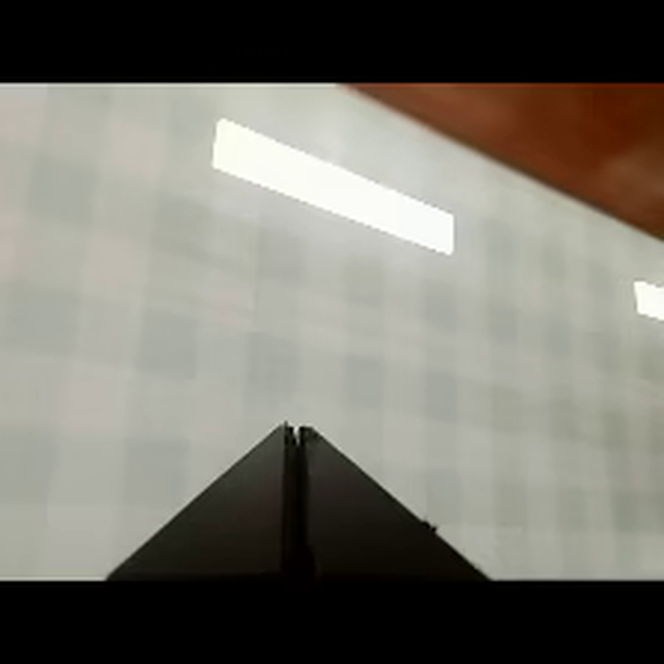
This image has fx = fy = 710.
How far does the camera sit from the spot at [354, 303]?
Approx. 50.9 cm.
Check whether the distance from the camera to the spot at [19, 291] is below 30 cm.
No.
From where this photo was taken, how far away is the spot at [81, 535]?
Approx. 37.8 cm.
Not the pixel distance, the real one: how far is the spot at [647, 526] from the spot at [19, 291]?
Approx. 57.5 cm.
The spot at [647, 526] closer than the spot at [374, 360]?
No.
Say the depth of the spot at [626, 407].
Approx. 67.2 cm.
